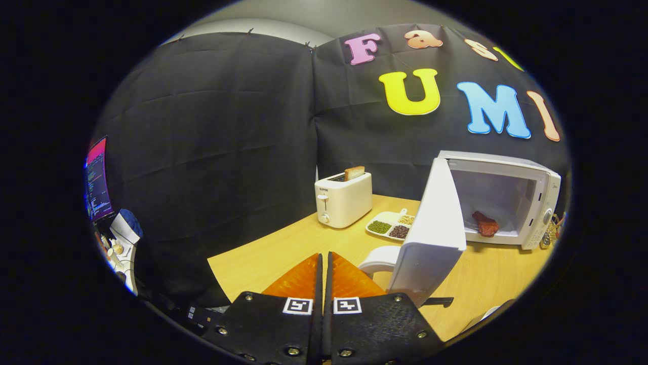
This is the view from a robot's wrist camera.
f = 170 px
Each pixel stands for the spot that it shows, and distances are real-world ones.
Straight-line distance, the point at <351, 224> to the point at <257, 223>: 20.3 in.
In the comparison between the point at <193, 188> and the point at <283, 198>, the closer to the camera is the point at <193, 188>.
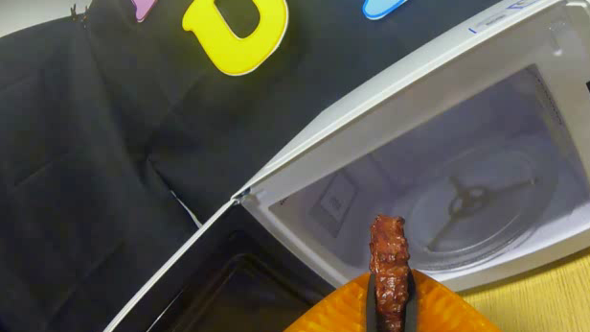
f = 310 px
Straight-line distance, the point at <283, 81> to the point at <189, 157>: 16.6 in.
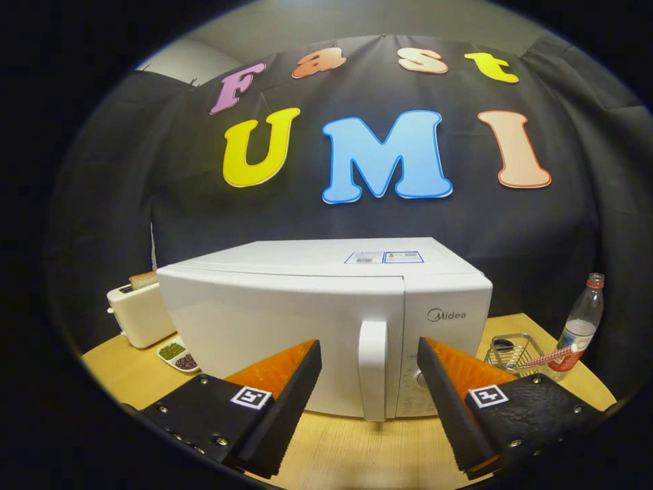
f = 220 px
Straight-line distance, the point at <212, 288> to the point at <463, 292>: 8.5 in.
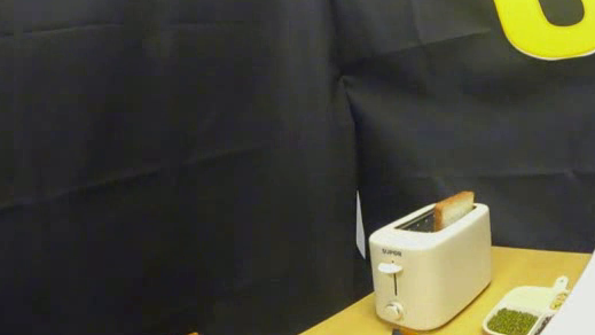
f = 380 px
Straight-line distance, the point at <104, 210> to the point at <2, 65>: 15.6 in.
